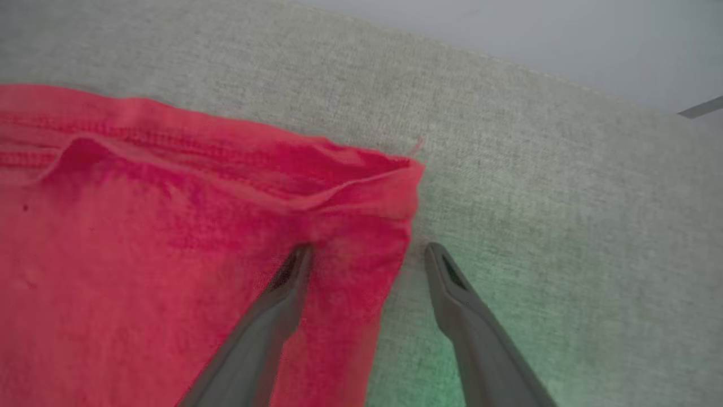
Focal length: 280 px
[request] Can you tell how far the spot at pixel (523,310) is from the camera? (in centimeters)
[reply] It's roughly 11.4 cm from the lens.
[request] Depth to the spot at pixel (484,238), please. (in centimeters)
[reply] The depth is 11.9 cm.
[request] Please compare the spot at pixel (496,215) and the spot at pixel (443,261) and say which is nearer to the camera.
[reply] The spot at pixel (443,261) is closer to the camera.
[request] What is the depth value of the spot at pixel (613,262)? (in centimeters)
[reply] It's 12.1 cm away.
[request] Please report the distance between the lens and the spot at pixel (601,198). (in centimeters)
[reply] 12.5 cm, roughly.
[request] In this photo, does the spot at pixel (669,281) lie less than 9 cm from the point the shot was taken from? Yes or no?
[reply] no
